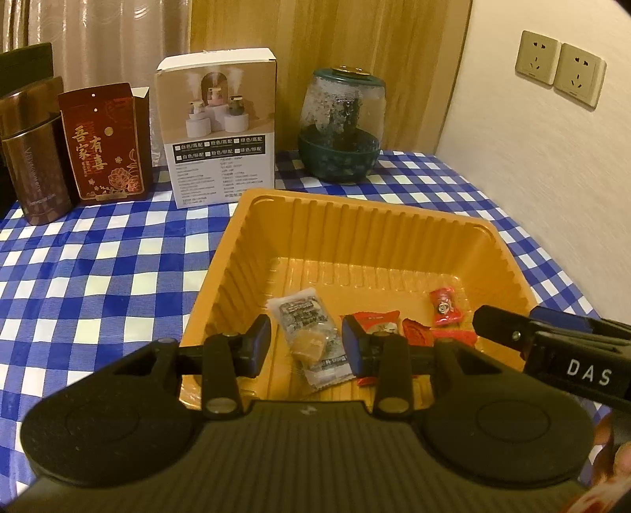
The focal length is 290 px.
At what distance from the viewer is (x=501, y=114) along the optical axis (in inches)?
16.24

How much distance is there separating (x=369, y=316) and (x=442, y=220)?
0.13 metres

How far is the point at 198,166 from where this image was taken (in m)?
0.33

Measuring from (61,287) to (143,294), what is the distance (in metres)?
0.11

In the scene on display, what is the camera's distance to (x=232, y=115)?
29.9cm

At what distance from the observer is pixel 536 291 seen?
0.997 feet

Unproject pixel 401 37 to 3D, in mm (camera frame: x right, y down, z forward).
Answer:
(167, -379, 406)

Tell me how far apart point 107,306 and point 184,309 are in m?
0.08

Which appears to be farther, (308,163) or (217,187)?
(308,163)

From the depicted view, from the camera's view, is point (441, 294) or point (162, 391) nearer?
point (162, 391)

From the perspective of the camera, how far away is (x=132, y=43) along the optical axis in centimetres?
83.1

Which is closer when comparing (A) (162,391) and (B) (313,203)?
(A) (162,391)

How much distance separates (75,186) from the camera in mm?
326

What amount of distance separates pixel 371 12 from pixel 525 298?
473 mm

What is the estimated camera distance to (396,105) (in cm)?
50.3

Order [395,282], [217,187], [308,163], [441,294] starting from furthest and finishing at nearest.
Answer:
[308,163] → [217,187] → [395,282] → [441,294]

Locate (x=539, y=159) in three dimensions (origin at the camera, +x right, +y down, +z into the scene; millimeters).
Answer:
(385, -150, 360)

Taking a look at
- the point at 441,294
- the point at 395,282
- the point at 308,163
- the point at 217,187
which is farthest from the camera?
the point at 308,163

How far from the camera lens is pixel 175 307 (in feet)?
0.81

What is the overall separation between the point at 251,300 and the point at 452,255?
220 millimetres

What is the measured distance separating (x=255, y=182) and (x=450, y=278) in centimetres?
26.6

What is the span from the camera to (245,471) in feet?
0.13

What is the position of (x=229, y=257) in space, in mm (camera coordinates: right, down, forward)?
(-58, 6, 212)
